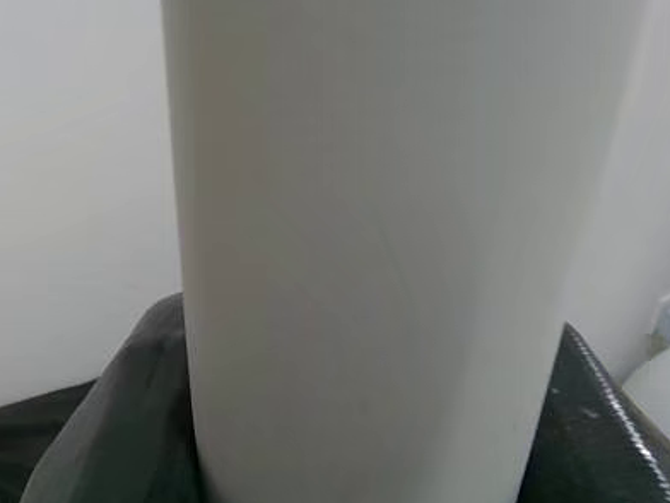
Which is more close to camera, point x=106, y=189 or point x=429, y=291?
[A] point x=106, y=189 [B] point x=429, y=291
B
Which is more close to camera, point x=188, y=449 or point x=9, y=103?
[A] point x=9, y=103 [B] point x=188, y=449
B
Which is more close to camera, point x=11, y=378 or point x=660, y=466?
[A] point x=660, y=466 [B] point x=11, y=378
A
the depth at point x=532, y=431?
[A] 6.1 cm [B] 1.6 cm [C] 0.8 cm [D] 3.1 cm
A
distance point x=532, y=431 and point x=429, y=291
1.8 cm
Can you measure point x=11, y=378 to point x=9, y=103?
[A] 34.9 cm [B] 19.4 cm
B
